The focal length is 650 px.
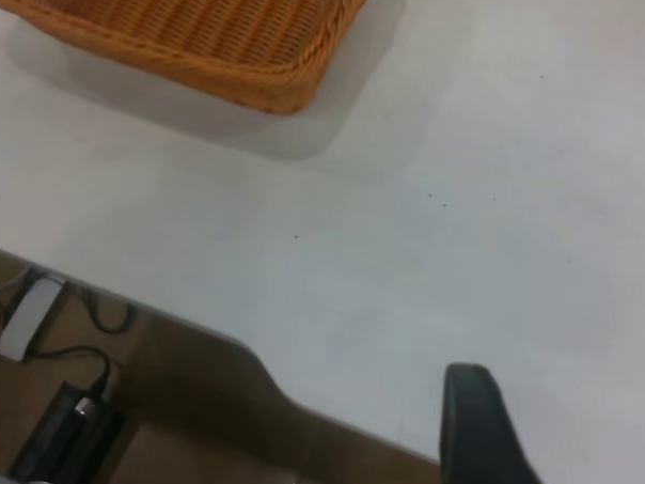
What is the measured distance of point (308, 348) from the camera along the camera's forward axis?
0.426 metres

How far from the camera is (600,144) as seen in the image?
481mm

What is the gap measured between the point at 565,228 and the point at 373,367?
167mm

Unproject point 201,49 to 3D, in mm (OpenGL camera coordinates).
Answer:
(-96, 152, -517)

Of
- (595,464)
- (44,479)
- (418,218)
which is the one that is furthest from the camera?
(44,479)

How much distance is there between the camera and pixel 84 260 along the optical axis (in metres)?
0.460

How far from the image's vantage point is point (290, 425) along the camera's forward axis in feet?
3.951

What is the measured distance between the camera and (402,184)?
47.4 cm

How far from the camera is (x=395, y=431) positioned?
40.3 cm

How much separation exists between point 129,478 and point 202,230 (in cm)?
88.4

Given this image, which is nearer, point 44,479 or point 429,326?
point 429,326

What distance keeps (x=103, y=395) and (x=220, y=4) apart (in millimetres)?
929

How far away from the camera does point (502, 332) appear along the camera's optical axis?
42.6 centimetres

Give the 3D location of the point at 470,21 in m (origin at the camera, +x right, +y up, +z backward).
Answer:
(0.120, 0.179, -0.533)

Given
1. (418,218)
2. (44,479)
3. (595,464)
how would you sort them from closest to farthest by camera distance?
(595,464), (418,218), (44,479)

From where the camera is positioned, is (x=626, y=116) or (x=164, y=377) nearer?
(x=626, y=116)

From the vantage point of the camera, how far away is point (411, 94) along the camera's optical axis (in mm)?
507

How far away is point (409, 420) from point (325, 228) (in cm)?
14.4

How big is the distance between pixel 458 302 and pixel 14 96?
38.2cm

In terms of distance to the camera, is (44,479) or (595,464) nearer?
(595,464)

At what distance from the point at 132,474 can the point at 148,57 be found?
0.970 m

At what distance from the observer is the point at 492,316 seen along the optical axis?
0.430m

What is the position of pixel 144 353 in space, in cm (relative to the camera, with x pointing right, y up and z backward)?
(-35.0, -21.9, -128.3)
